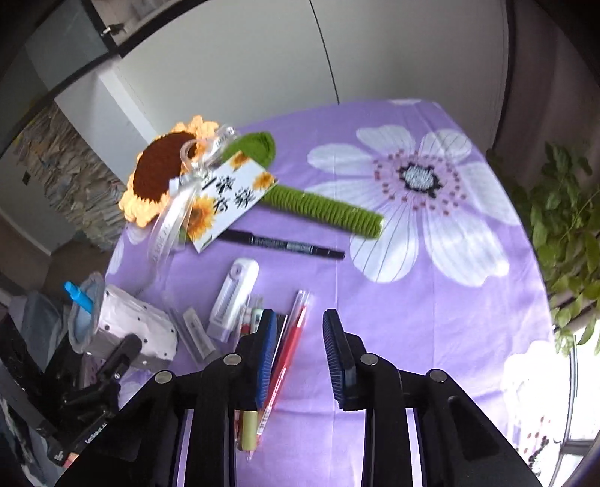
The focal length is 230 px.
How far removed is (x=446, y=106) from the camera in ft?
1.521

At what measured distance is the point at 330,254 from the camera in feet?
0.660

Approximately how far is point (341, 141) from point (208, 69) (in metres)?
0.446

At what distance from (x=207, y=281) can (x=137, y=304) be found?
8.0 centimetres

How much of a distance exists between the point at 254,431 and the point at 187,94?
2.356 feet

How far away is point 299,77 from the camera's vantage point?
45.2cm

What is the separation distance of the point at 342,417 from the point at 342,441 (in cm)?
2.1

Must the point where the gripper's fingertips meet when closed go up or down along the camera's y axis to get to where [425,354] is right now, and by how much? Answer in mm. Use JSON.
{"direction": "down", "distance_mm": 37}

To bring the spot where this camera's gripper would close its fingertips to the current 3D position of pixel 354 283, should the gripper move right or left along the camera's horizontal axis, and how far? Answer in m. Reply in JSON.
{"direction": "right", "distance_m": 0.045}

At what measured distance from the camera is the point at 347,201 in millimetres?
231

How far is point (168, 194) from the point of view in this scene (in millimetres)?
278

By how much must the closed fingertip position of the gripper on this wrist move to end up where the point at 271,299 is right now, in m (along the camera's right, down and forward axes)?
(-0.025, 0.002, 0.072)

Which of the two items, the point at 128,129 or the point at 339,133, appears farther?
the point at 128,129

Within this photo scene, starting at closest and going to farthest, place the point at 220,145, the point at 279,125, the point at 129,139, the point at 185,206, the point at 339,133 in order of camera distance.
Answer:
the point at 185,206 → the point at 220,145 → the point at 339,133 → the point at 279,125 → the point at 129,139

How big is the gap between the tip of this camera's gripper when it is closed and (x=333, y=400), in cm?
7.6

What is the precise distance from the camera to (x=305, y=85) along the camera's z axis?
1.556ft

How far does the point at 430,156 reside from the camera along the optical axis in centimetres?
23.1

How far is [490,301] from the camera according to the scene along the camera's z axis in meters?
0.142

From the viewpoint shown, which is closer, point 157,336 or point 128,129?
point 157,336

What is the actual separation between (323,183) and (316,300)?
0.134 meters

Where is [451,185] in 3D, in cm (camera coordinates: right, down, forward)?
(16.8, -7.7, 20.5)

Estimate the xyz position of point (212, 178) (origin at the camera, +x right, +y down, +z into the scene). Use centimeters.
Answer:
(-10.6, -9.6, 26.0)

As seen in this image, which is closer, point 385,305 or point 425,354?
point 425,354

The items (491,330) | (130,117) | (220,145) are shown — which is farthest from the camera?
(130,117)

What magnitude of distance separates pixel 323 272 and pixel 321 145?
188mm

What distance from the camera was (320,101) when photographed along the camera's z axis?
515mm

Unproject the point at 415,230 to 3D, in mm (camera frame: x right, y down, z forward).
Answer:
(108, -23, 193)
